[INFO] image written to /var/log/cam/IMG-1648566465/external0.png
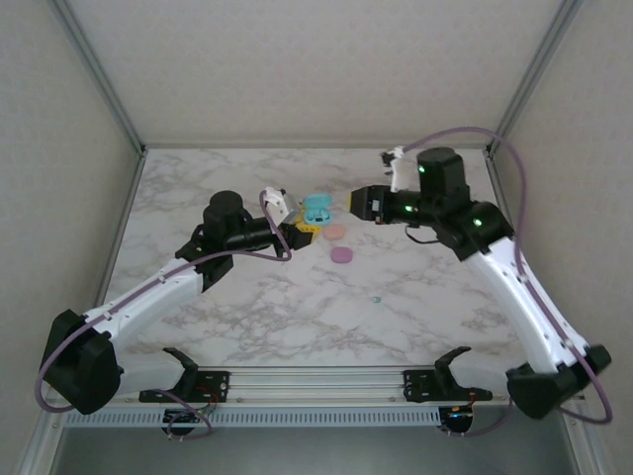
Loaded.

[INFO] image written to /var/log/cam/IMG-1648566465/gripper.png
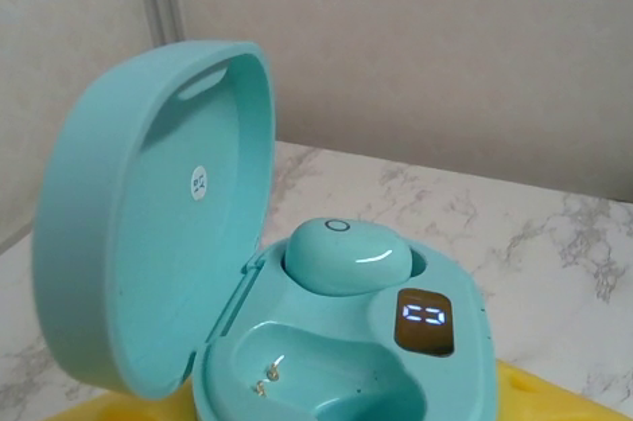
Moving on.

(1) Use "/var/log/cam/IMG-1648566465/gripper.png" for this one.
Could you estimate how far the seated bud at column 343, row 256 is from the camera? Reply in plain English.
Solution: Close to 0.082 meters.
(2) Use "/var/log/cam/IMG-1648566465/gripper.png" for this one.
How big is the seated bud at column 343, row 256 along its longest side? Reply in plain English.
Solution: It comes to about 0.021 meters.
